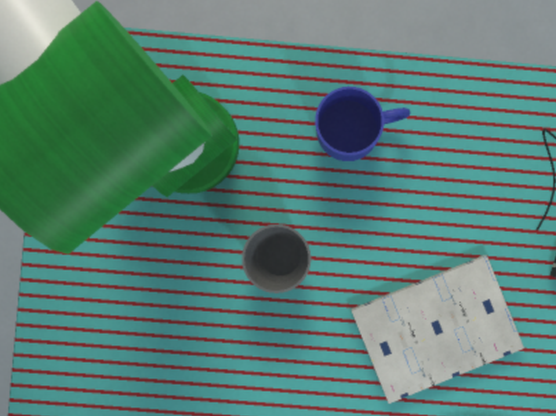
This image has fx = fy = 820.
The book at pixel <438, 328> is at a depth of 40 inches.
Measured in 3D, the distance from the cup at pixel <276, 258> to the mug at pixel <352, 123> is 8 inches.
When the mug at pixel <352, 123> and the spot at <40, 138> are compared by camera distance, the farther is the mug at pixel <352, 123>.
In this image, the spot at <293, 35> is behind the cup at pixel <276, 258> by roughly 26 inches.
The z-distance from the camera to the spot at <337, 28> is 67 inches.
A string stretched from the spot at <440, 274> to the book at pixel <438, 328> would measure 3 inches.
